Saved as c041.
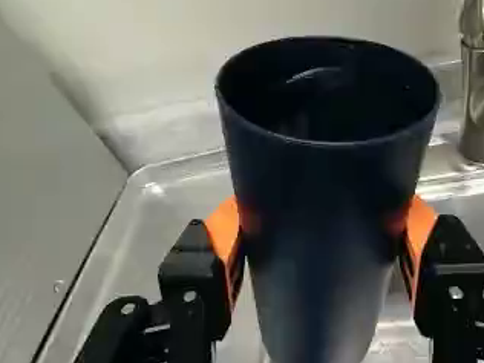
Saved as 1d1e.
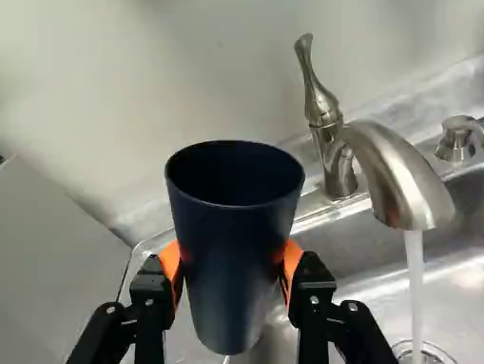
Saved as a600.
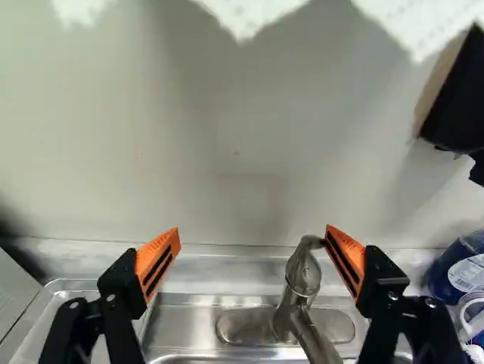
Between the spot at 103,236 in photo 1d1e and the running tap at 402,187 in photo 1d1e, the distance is 51.6 cm.
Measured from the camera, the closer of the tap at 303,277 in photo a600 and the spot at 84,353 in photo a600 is the spot at 84,353 in photo a600.
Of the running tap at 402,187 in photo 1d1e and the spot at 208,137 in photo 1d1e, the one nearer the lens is the running tap at 402,187 in photo 1d1e.
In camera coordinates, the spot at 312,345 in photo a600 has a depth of 18.5 cm.
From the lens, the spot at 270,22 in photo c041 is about 43.2 cm away.
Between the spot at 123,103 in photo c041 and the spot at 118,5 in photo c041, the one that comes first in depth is the spot at 118,5 in photo c041.
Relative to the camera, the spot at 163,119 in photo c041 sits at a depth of 54.4 cm.
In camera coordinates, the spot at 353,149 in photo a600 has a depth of 25.6 cm.
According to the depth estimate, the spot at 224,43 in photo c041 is 46.6 cm from the camera.
